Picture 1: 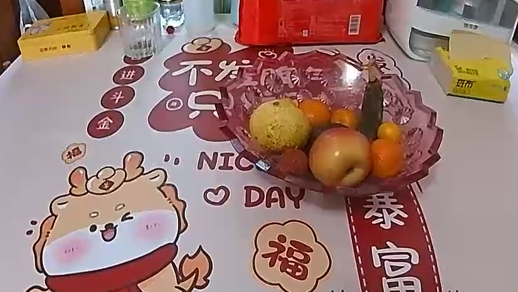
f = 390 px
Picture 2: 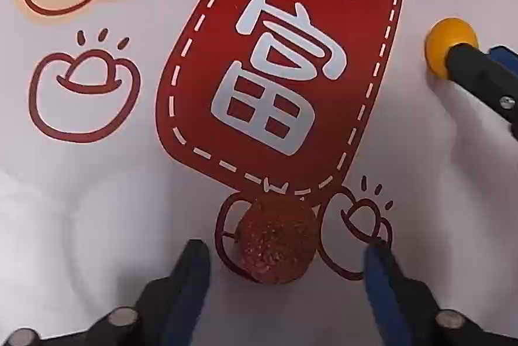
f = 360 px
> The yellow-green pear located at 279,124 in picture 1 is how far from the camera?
15.8 in
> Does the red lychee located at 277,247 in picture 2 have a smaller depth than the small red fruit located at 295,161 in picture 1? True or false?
true
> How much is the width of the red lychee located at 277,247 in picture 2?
1.2 in
